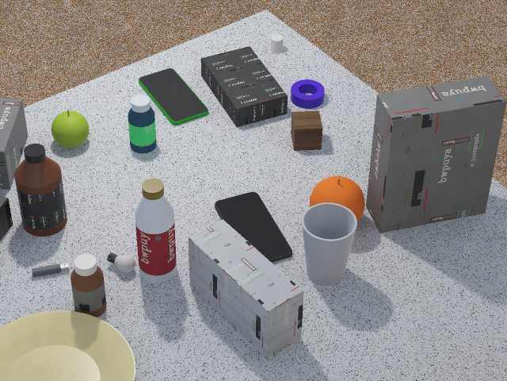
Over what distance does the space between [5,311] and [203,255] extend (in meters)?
0.293

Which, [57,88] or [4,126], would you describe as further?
[57,88]

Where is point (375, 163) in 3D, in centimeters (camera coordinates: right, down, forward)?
(18.0, -3.9, 172.1)

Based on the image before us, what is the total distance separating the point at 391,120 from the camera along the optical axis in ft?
5.315

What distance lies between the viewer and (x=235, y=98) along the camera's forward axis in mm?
1941

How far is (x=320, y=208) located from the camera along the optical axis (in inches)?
65.35

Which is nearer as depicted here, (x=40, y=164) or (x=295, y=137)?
(x=40, y=164)

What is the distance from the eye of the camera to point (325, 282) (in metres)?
1.672

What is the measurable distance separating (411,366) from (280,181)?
0.409 meters

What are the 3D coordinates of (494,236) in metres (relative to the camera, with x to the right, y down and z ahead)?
(0.362, 0.068, 1.758)

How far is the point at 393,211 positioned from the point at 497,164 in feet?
4.032

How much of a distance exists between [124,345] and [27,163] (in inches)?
12.29

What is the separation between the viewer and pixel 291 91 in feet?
6.525

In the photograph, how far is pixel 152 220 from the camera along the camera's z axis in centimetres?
160.1

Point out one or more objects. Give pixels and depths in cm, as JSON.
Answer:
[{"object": "bulb", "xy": [122, 262], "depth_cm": 167.7}]

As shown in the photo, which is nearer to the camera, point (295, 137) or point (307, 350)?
point (307, 350)

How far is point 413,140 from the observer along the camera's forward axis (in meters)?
1.651

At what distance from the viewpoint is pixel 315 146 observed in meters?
1.900
